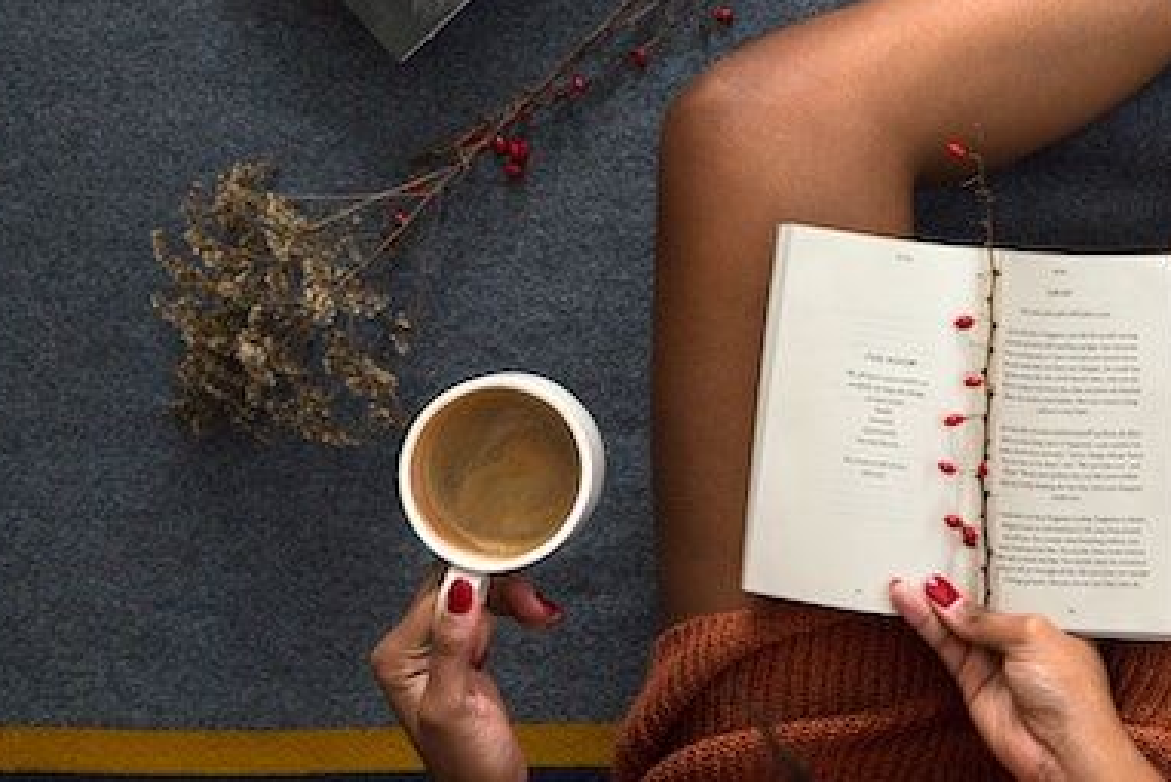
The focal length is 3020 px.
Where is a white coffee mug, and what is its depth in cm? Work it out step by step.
Position in the image: (498, 473)
Edges: (436, 556), (568, 391)
Apparent span = sqrt((568 - 436)**2 + (556 - 391)**2) = 211 px
Actual span ~ 10.5 cm
Distance from the camera = focal length * actual span / apparent span = 3020 * 10.5 / 211 = 150.3 cm
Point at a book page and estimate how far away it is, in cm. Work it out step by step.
Position in the image: (1089, 443)
Edges: (1083, 256), (1098, 633)
Apparent span = sqrt((1098 - 1083)**2 + (633 - 256)**2) = 377 px
Actual span ~ 19.0 cm
Distance from the camera = focal length * actual span / apparent span = 3020 * 19.0 / 377 = 152.2 cm
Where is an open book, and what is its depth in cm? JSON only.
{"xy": [994, 427], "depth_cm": 152.5}
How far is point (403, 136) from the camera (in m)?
1.70
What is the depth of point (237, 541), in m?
1.69
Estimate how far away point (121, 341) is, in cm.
170.1
